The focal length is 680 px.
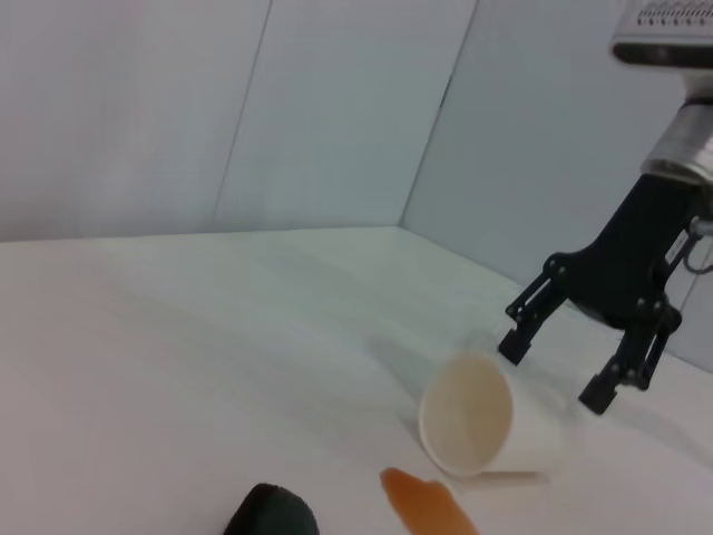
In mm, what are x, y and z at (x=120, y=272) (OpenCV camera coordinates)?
(-167, 1, 501)

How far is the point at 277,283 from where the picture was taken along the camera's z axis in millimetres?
596

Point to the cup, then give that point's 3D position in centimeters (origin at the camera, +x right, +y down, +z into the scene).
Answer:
(479, 418), at (7.9, 9.0, 41.3)

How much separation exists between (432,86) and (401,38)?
12.3 centimetres

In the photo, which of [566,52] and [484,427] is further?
[566,52]

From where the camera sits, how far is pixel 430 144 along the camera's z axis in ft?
3.200

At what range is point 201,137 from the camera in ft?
1.999

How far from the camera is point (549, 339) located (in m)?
0.737

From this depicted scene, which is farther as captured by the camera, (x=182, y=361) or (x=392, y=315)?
(x=392, y=315)

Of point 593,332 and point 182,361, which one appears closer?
point 182,361

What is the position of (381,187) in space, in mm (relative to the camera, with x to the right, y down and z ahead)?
(44, -112, 919)

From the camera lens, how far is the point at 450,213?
97.3 centimetres

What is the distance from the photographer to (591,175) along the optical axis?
86.7 cm

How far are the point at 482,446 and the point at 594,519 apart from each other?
0.271ft

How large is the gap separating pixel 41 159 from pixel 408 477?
34.1cm

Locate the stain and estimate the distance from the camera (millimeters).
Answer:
[429,503], 366 millimeters

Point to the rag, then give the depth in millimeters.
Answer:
(273, 514), 256 millimeters

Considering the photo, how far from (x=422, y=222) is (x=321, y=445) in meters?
0.652

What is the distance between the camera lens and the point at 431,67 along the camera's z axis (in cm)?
89.0

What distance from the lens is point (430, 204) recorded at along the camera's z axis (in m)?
0.987
